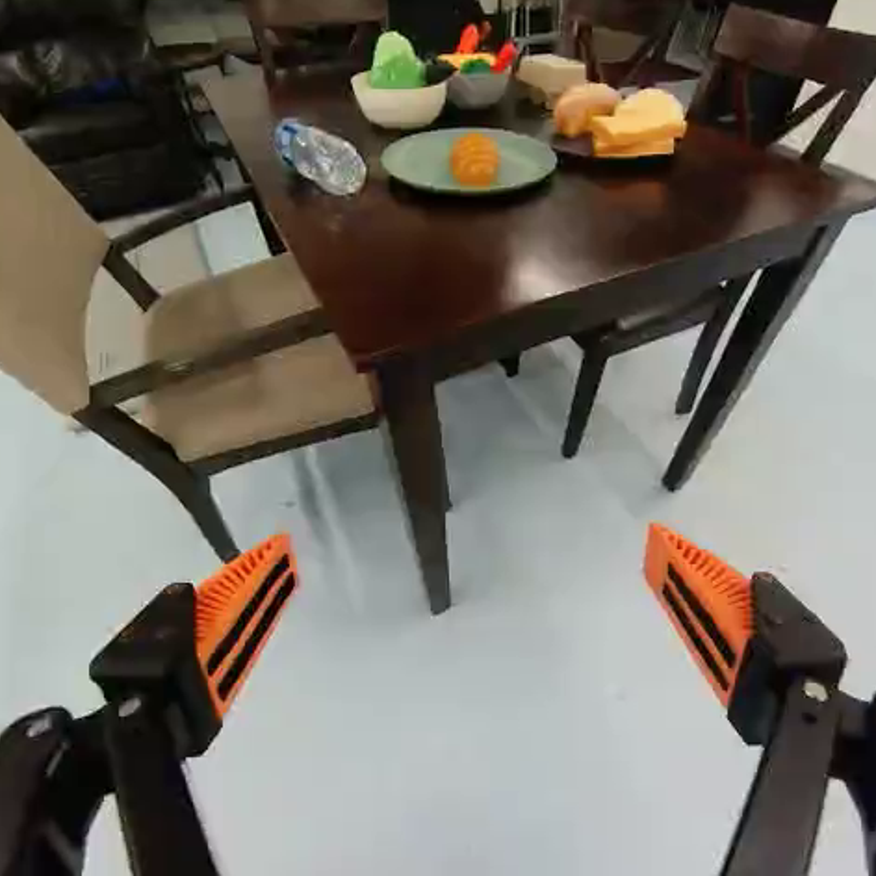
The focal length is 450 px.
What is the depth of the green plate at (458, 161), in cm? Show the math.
Physical span ~ 25.0 cm
Endpoints: (381, 161), (555, 161)
Span in the image = 555 - 381 = 174 px
Distance from the camera = focal length * physical span / span in the image = 450 * 25.0 / 174 = 64.7 cm
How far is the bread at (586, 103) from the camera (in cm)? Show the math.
Physical span ~ 10.7 cm
Endpoints: (556, 125), (609, 87)
Span in the image = sqrt((609 - 556)**2 + (125 - 87)**2) = 65 px
Distance from the camera = focal length * physical span / span in the image = 450 * 10.7 / 65 = 74.1 cm
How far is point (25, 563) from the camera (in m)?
0.979
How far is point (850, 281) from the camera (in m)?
1.762
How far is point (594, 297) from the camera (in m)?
0.471
